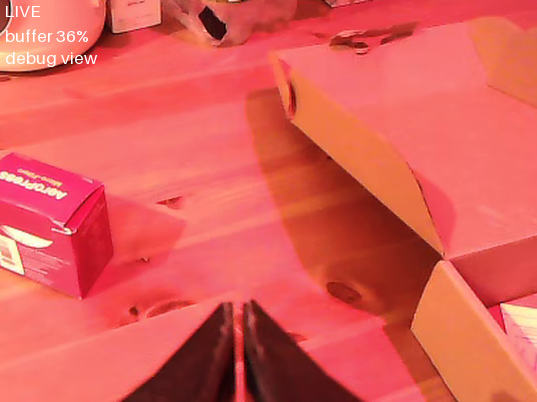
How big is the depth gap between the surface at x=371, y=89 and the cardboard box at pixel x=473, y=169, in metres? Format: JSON {"estimate_m": 0.064}
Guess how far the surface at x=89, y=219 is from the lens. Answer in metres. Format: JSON {"estimate_m": 0.333}
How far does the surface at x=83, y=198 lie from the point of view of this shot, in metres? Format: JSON {"estimate_m": 0.328}
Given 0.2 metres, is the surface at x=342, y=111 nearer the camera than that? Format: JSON {"estimate": false}
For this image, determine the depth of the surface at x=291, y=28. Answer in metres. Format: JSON {"estimate_m": 0.616}
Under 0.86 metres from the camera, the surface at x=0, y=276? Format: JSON {"estimate": true}
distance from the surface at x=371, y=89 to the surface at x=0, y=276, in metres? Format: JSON {"estimate_m": 0.310}
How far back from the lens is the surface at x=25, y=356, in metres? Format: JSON {"estimate_m": 0.333}
